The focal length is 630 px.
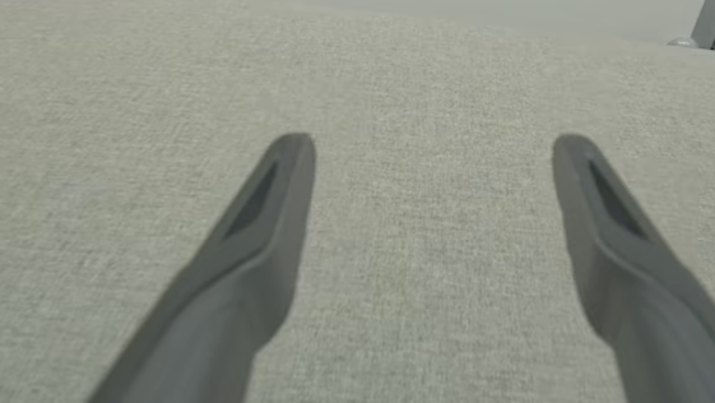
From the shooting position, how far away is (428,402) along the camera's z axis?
18.9 centimetres

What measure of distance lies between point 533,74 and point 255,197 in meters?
0.272

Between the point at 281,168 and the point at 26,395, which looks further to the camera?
the point at 26,395

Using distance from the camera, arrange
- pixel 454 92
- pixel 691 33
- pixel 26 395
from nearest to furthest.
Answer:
pixel 26 395, pixel 454 92, pixel 691 33

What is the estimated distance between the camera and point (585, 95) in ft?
1.029

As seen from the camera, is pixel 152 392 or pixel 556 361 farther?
pixel 556 361

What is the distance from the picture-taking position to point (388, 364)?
0.650 feet

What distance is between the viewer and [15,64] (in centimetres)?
33.0

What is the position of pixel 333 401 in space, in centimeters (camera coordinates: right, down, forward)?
(-0.6, 5.6, 19.0)

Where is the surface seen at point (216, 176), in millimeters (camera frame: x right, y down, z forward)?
(-55, -11, 259)

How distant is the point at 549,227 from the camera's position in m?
0.237

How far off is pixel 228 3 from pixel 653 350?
1.299ft

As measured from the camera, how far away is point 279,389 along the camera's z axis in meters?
0.193

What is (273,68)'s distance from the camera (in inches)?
12.93

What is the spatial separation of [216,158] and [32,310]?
0.277 feet

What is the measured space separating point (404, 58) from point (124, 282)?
0.191 m

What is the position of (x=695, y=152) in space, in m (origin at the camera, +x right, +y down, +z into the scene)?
(0.158, -0.021, 0.274)

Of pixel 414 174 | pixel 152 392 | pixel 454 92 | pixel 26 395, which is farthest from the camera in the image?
pixel 454 92

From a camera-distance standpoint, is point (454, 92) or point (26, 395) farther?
point (454, 92)

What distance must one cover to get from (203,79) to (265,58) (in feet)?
0.124

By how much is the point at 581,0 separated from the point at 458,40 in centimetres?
35.4

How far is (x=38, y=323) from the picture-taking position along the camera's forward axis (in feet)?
0.695

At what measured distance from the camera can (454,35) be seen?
37.3 cm
